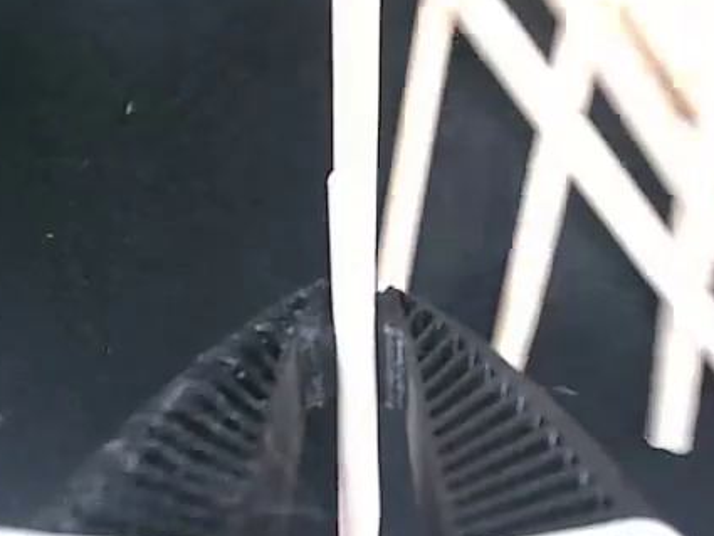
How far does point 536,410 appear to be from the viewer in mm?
103

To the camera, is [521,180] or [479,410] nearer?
[479,410]

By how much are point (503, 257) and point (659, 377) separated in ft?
0.149

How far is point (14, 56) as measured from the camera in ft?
0.490

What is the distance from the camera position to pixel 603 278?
16.0cm

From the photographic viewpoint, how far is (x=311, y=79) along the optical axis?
148 mm

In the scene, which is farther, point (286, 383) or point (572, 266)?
point (572, 266)

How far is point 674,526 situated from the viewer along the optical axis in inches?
7.22

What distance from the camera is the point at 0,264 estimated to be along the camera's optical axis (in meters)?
0.164

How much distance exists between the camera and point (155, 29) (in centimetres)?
14.6

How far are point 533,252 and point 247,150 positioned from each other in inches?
2.46

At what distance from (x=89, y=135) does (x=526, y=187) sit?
0.089 meters

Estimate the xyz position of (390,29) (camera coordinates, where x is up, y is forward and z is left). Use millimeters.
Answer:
(46, 144, -6)

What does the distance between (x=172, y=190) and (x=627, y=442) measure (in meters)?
0.115

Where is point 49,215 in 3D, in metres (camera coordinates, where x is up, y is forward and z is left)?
(0.011, 0.160, 0.063)

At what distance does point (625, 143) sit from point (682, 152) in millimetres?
12

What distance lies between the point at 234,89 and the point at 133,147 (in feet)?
0.078

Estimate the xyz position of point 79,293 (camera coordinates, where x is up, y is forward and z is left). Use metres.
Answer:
(-0.005, 0.166, 0.058)

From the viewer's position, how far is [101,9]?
0.477 ft

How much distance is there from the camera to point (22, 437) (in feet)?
0.585

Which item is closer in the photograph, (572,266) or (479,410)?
(479,410)
